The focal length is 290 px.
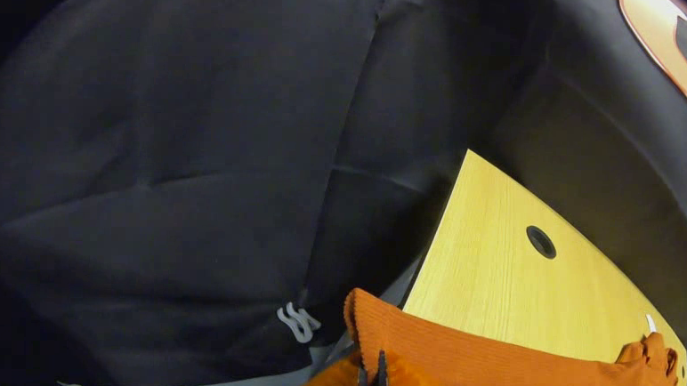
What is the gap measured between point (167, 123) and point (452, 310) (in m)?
0.357

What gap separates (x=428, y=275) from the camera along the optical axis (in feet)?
0.565

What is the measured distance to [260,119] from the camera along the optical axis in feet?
1.074

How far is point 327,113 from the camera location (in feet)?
1.156

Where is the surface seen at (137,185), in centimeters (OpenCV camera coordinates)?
(-27.3, -2.6, 30.5)

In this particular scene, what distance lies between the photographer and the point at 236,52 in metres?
0.261

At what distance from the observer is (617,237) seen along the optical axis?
0.309 m

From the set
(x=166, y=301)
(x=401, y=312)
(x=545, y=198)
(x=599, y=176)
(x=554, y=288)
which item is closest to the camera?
(x=401, y=312)

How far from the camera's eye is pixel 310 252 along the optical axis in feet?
1.681

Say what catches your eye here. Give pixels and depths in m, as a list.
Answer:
- sleeve cuff [367, 332]: 0.122 m

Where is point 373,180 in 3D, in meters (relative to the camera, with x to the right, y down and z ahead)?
(0.050, -0.024, 0.483)

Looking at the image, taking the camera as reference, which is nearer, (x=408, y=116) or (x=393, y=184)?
(x=408, y=116)

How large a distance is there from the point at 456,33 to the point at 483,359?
40.1cm

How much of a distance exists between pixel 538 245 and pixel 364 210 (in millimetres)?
310

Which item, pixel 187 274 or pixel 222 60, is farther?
pixel 187 274

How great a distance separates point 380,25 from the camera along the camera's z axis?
304 millimetres

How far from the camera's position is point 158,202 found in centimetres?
33.1

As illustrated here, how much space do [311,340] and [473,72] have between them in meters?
0.698
